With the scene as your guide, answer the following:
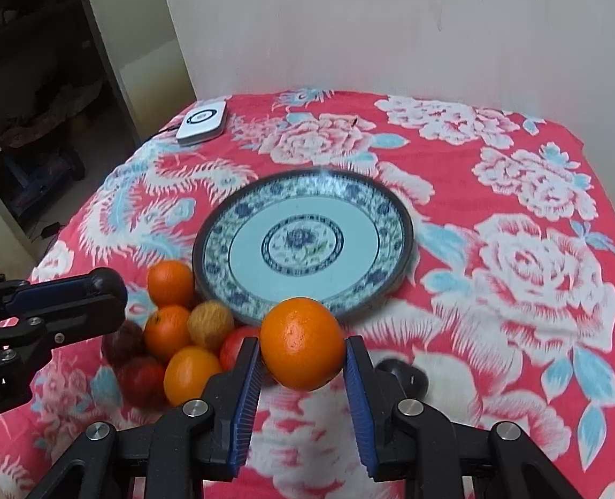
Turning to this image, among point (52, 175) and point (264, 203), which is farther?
point (52, 175)

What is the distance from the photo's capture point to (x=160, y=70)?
131.4 cm

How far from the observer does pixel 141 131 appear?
4.457 ft

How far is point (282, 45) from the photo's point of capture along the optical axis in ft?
1.251

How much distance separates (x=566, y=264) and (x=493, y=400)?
0.397 feet

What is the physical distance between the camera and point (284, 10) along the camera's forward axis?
0.343 metres

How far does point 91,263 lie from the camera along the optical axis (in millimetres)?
253

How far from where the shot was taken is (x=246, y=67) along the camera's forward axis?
419 millimetres

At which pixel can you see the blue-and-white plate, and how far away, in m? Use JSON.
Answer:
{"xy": [358, 244], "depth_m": 0.217}

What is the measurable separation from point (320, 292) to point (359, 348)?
0.087 meters

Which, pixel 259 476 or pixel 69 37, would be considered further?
pixel 69 37

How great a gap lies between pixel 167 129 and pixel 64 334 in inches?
14.36

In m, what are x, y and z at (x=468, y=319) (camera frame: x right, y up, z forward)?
(0.091, -0.039, 0.168)

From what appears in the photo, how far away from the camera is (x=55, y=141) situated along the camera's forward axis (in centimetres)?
193.9

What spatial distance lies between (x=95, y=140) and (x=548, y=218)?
2473 millimetres

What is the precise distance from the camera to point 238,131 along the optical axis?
1.218ft

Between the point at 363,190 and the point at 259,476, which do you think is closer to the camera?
the point at 259,476

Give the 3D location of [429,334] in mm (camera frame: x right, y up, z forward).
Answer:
(67, -46, 166)

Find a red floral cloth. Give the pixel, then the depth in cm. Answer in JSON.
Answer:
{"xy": [518, 276], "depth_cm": 18.2}
